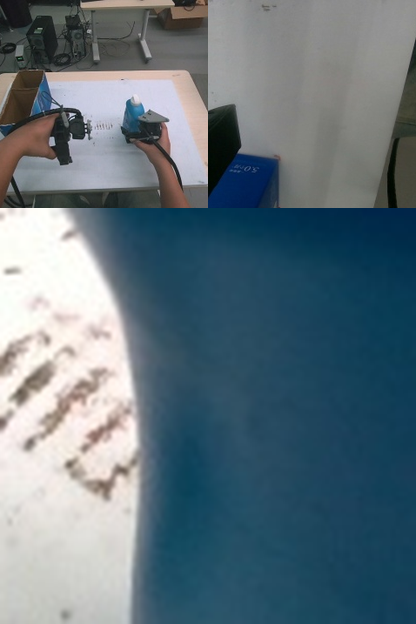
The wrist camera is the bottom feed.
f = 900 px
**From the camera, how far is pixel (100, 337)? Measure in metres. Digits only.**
0.223

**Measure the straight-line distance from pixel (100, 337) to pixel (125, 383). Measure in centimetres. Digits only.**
1.7

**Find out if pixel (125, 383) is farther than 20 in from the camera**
No

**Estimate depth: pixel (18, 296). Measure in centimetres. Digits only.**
23.6

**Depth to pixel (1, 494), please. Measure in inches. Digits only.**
7.5

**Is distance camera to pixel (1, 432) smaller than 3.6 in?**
No

